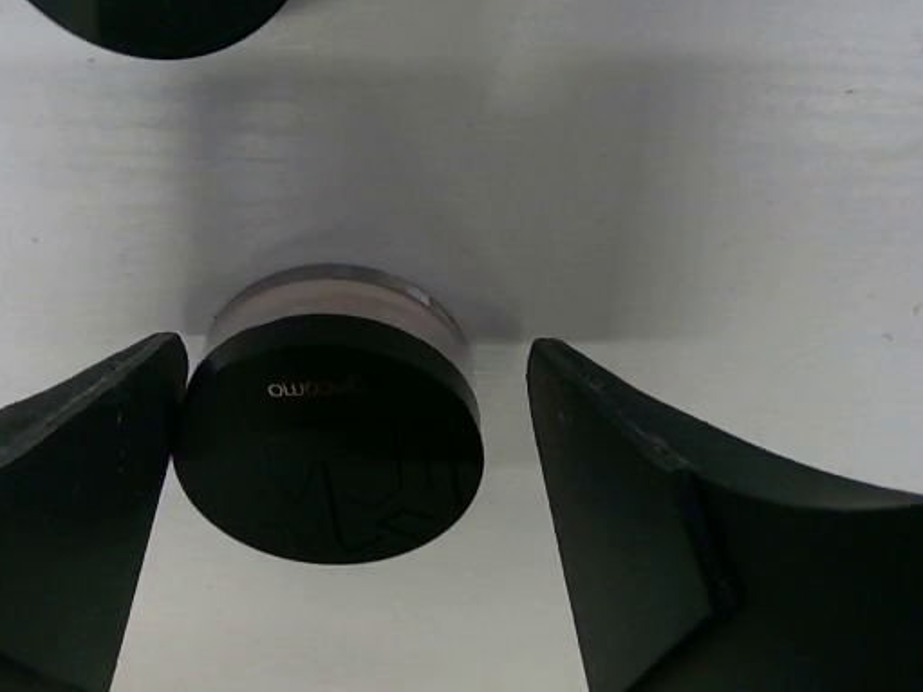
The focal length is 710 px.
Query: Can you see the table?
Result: Yes.
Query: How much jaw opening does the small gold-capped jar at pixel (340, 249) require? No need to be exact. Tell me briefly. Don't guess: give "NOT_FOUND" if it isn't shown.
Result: NOT_FOUND
